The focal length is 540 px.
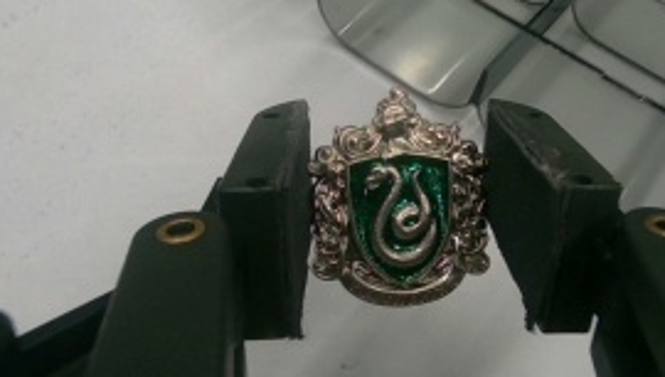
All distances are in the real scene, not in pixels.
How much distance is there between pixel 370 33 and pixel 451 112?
0.115 ft

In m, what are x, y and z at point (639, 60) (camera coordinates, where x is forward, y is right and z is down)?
(0.176, 0.106, -0.044)

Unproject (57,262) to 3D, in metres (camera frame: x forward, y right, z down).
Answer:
(0.138, -0.068, 0.018)

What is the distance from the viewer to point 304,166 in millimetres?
90

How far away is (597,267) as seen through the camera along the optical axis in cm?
7.3

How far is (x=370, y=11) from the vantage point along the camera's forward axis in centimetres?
15.4

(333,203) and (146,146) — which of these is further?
(146,146)

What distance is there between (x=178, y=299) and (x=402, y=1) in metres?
0.110

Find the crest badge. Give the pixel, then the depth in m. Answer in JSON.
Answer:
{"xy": [400, 198], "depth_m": 0.092}

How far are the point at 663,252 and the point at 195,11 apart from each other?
0.161 m

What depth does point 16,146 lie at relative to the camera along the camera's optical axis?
0.154m

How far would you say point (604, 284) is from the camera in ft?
0.235

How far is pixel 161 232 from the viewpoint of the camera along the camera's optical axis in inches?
2.79

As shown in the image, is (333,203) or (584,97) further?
(584,97)

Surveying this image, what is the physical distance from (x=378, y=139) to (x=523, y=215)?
0.095 ft

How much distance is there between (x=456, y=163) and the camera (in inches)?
3.65

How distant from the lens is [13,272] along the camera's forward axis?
0.137 m

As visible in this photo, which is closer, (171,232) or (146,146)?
(171,232)
